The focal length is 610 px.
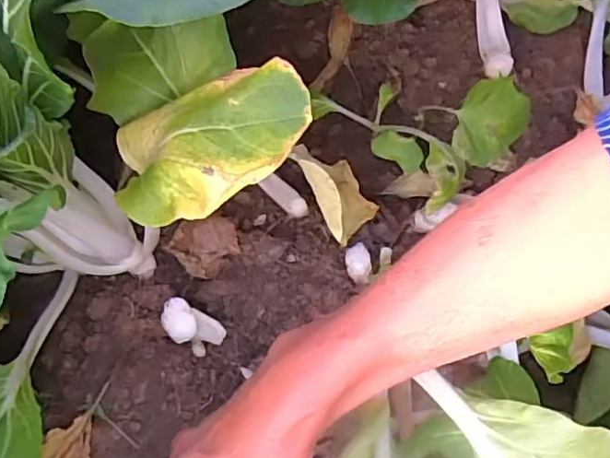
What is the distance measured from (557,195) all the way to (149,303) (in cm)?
29.0

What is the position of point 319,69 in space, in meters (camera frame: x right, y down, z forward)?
(0.012, -0.135, 0.514)

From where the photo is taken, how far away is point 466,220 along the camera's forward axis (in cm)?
24.6

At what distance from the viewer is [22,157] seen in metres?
0.267

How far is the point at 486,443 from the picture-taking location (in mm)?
297

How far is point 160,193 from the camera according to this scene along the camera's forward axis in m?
0.302

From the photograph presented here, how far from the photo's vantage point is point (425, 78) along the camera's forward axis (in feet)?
1.641

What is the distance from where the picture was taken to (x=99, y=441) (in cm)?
39.0

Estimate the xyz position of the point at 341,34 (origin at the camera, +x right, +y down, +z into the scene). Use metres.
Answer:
(0.030, -0.163, 0.508)

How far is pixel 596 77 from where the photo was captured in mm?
490

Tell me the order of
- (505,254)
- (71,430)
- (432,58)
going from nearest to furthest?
(505,254) < (71,430) < (432,58)

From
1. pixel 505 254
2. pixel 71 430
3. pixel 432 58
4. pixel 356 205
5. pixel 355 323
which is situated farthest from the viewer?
pixel 432 58

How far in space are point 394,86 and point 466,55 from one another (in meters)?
0.063

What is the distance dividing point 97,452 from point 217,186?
203mm

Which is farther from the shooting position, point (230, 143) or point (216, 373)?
point (216, 373)

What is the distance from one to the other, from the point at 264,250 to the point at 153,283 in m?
0.082

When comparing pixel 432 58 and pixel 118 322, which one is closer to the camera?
pixel 118 322

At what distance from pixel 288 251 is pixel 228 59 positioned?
154 mm

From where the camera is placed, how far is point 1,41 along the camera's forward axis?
10.37 inches

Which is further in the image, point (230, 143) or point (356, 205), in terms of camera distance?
point (356, 205)

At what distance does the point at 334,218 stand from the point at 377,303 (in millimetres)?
156

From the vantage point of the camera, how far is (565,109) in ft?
1.599

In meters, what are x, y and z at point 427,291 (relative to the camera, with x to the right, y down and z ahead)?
(0.050, 0.026, 0.248)
